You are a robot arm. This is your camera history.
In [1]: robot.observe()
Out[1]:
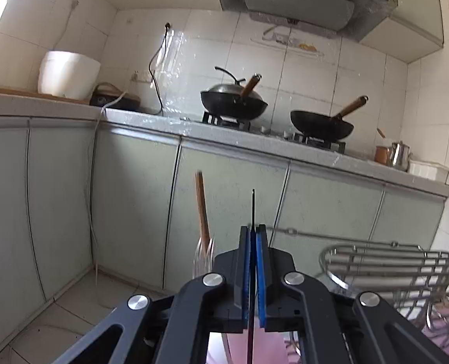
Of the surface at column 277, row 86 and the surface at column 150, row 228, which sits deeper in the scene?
The surface at column 277, row 86.
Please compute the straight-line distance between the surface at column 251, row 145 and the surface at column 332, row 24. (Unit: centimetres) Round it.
Approximately 97 centimeters.
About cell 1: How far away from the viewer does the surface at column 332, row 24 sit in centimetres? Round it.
Approximately 106 centimeters.
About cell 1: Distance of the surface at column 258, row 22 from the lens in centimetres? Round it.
Approximately 121 centimeters.
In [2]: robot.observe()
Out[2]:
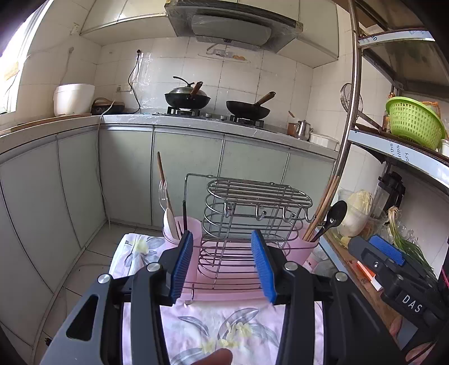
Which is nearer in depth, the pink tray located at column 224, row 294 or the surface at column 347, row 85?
The pink tray located at column 224, row 294.
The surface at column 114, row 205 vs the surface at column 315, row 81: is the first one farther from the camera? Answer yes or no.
No.
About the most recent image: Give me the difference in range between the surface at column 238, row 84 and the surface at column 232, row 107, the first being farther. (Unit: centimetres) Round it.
Approximately 19 centimeters.
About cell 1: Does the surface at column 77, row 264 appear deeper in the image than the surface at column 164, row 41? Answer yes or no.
No.
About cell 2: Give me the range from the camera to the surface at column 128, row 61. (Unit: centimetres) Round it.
Approximately 104 centimeters.
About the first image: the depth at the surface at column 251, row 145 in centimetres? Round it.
Approximately 79 centimeters.
